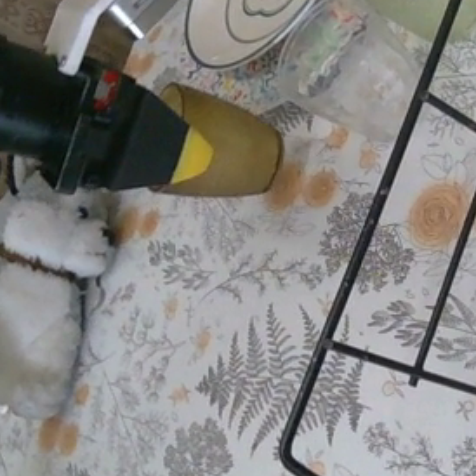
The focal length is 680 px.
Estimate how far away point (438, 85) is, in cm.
43.7
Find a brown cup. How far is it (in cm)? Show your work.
Position in the image: (245, 143)
Edges: (217, 195), (222, 101)
Span in the image = √((222 − 217)² + (195 − 101)²) = 94 px
Physical span ≈ 6.1 cm
Distance from the camera = focal length × physical span / span in the image = 680 × 6.1 / 94 = 44.1 cm
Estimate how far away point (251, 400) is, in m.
0.454
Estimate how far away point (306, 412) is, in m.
0.418
